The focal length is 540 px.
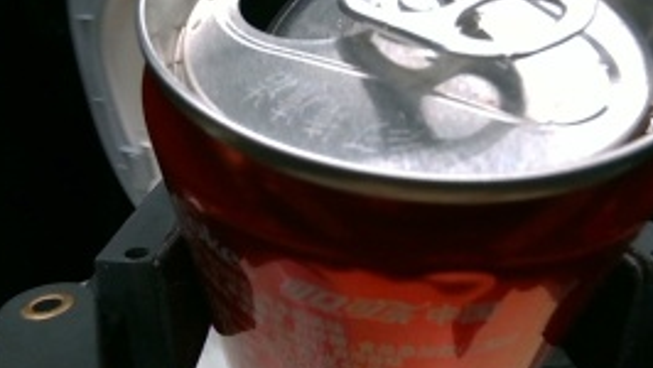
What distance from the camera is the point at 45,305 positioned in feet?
0.23

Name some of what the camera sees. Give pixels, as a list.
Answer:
- can (398,261)

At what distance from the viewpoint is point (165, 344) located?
76mm

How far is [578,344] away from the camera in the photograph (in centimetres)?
8.6

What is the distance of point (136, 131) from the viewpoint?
296 mm

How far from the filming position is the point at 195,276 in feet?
0.27

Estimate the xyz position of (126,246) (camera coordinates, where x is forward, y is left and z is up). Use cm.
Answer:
(7.6, 2.9, -0.9)

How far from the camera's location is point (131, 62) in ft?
0.93

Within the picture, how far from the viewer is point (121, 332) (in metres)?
0.07

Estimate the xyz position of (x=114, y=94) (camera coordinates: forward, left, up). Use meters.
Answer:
(0.289, 0.115, 0.049)

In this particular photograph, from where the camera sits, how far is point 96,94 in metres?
0.29
